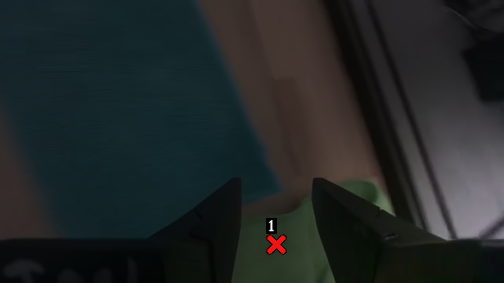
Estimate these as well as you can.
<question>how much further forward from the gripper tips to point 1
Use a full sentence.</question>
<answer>In the gripper's forward direction, the gap from the tips to point 1 measures 4.9 centimeters.</answer>
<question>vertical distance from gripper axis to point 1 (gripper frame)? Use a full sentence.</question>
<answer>Viewed through the wrist-mounted camera, point 1 is displaced vertically from the gripper's boresight by 7.6 centimeters down.</answer>
